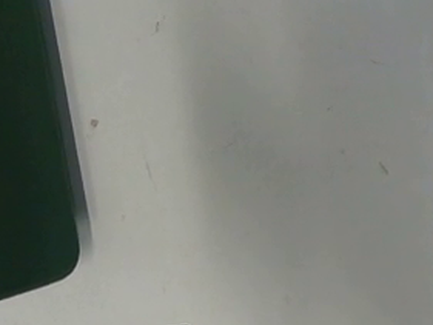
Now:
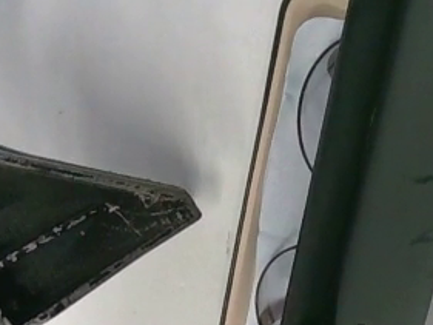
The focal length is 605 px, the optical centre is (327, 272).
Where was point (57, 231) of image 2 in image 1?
out of view
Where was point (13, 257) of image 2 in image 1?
out of view
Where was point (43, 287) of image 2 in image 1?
out of view
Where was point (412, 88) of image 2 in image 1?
out of view
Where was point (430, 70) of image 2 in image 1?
out of view
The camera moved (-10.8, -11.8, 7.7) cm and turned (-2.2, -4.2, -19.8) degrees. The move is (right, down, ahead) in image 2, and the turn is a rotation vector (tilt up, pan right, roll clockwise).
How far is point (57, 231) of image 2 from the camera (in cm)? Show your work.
In image 1: out of view, so can't triangulate
Depth ≈ 21.3 cm
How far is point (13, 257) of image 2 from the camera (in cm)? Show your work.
In image 1: out of view, so can't triangulate
Depth ≈ 20.7 cm
